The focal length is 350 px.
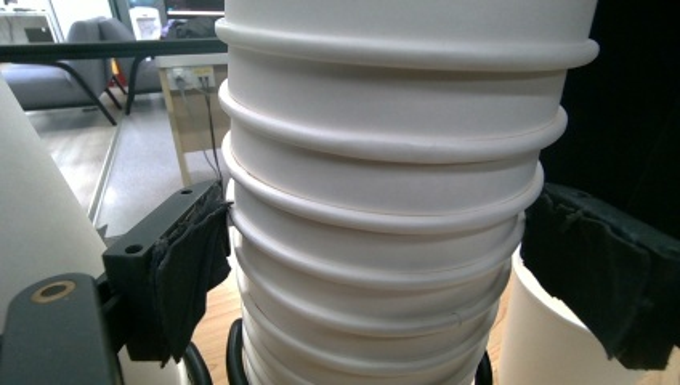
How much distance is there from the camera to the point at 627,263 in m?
0.070

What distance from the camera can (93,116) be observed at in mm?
3040

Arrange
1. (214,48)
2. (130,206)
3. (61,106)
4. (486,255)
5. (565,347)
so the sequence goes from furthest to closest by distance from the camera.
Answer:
(61,106) > (130,206) > (214,48) > (565,347) > (486,255)

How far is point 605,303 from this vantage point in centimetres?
7.6

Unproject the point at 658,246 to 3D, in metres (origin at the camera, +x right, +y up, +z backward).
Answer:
(0.062, -0.010, -0.067)

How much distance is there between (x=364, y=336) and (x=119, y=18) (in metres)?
4.938

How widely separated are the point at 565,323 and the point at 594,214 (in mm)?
134

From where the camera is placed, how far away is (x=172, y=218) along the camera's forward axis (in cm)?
7.6

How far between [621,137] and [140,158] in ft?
8.012

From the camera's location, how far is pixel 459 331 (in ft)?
0.247

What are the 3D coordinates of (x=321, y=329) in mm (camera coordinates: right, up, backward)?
(-4, -28, -72)

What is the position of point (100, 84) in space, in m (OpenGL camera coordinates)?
(-1.978, 0.896, -2.853)

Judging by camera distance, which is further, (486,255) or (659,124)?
(659,124)

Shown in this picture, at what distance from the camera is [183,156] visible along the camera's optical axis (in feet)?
4.858

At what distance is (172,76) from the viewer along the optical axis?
1.310 metres

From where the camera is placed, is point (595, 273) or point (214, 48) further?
point (214, 48)

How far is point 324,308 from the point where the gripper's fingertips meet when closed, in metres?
0.049

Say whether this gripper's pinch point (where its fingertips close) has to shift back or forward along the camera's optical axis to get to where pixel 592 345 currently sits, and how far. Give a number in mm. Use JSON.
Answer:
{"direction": "forward", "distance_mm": 63}

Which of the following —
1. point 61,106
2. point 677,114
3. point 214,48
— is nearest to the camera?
point 677,114

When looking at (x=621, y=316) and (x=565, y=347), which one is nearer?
(x=621, y=316)

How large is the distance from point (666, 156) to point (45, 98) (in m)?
3.436

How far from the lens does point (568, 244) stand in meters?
0.083

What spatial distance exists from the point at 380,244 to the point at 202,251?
0.149 ft

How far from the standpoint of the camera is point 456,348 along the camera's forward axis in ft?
0.253

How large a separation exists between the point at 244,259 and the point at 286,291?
0.014 metres

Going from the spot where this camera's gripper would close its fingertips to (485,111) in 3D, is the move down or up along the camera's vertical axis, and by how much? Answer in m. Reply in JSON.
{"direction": "up", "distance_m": 0.020}

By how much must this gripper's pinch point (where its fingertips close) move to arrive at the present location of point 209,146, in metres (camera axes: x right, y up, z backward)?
(-0.566, 0.203, -1.370)
